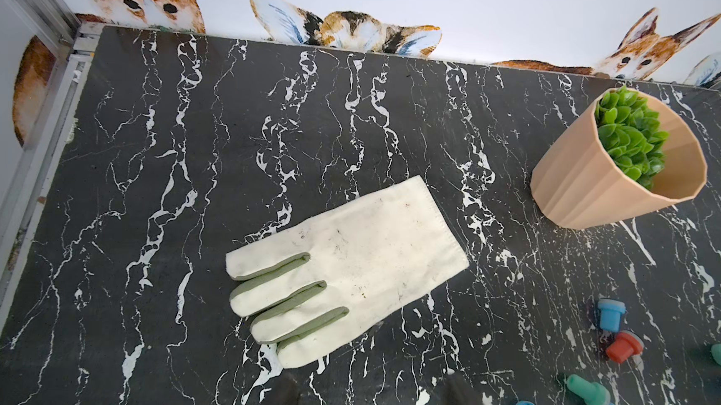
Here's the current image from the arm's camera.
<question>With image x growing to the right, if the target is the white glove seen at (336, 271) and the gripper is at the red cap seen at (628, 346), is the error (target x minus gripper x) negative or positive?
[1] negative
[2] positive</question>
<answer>[1]</answer>
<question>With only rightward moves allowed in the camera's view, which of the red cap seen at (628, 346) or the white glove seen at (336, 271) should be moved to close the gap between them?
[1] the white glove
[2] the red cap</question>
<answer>[1]</answer>
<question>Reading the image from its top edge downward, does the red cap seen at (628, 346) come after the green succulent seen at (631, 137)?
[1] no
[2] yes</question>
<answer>[2]</answer>
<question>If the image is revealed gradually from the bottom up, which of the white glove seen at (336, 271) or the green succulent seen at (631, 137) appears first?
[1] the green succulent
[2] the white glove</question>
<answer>[2]</answer>
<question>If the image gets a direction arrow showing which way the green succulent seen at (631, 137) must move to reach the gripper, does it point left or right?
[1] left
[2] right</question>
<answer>[1]</answer>
